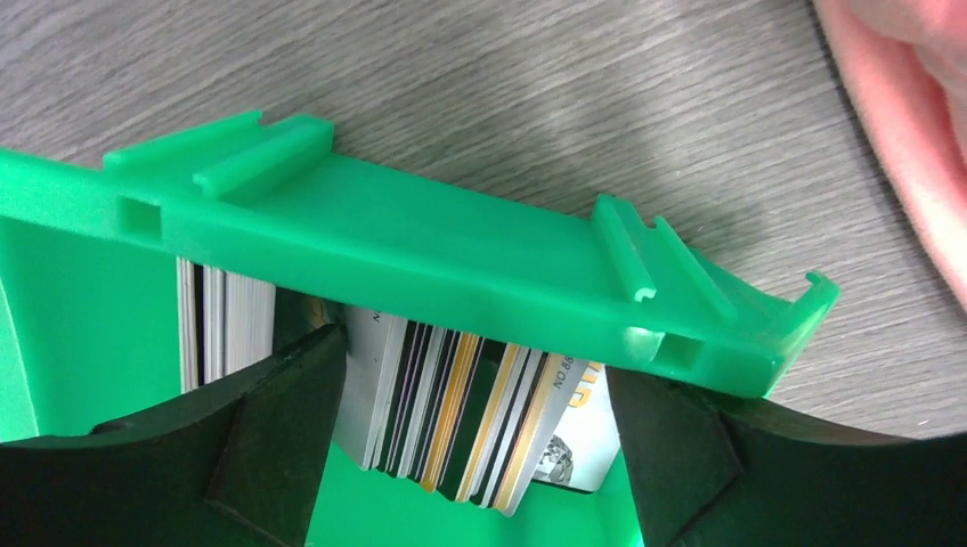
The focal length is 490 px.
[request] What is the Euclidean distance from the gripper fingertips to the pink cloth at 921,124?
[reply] Approx. 12.8 centimeters
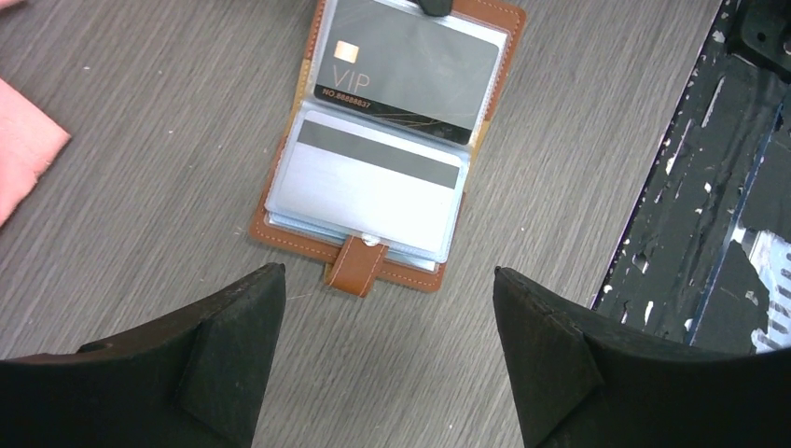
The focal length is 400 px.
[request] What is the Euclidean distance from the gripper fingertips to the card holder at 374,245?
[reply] Approx. 5.6 centimeters
